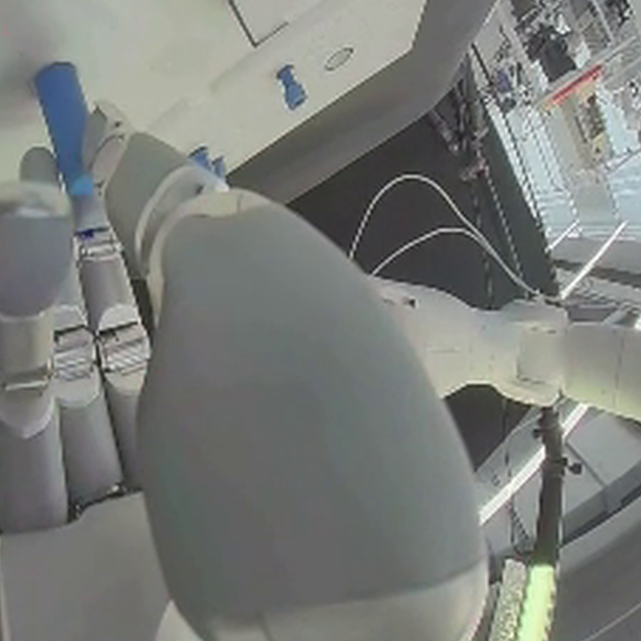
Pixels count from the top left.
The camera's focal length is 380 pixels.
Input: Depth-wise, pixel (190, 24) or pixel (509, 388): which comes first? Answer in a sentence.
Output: Pixel (190, 24) is nearer the lens.
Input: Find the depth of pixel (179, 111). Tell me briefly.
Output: Looks like 19.5 cm.
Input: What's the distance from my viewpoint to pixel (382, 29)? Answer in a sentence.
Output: I'd say 25.2 cm.
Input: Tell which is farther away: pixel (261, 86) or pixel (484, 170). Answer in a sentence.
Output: Pixel (484, 170) is more distant.
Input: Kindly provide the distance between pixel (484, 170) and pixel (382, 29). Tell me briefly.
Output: About 58.7 cm, straight-line.
